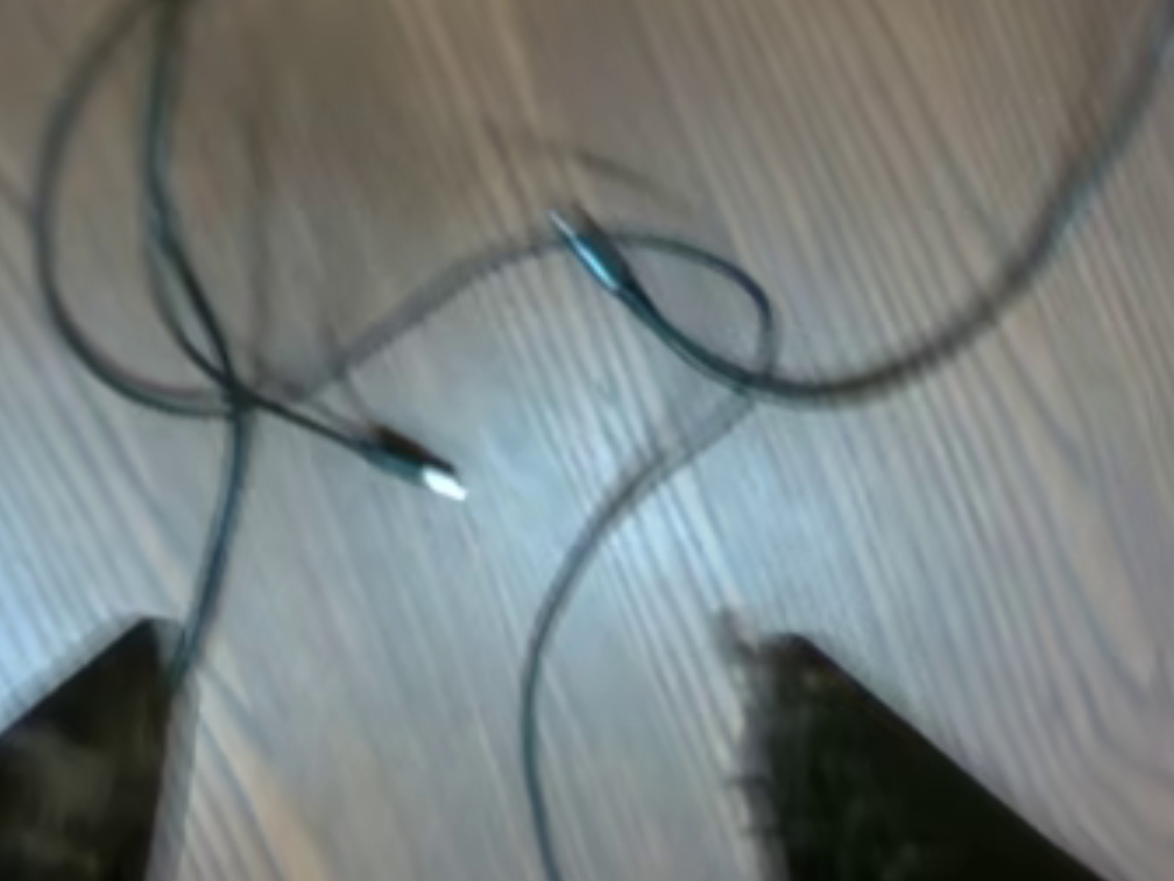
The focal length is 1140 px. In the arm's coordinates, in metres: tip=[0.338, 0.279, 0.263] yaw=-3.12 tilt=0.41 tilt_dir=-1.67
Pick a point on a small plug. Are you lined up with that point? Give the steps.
Small plug: at (396, 456)
Where the gripper would land: (434, 342)
Offset right in the picture: about -0.012 m
Offset up in the picture: about -0.037 m
Picture right, in the arm's axes = (cos(yaw), sin(yaw)) = (cos(-3.12), sin(-3.12)) = (-1.000, -0.022)
Picture up, in the arm's axes = (-sin(yaw), cos(yaw)) = (0.022, -1.000)
Move = offset right * picture right + offset up * picture up = -0.012 * (-1.000, -0.022) + (-0.037) * (0.022, -1.000) = (0.011, 0.037) m
New position = tip + move = (0.338, 0.279) + (0.011, 0.037) = (0.349, 0.316) m
Length of the move = sqrt(0.011^2 + 0.037^2) = 0.039 m
Lined up (within 0.02 m)? 0.039 >= 0.02, so no
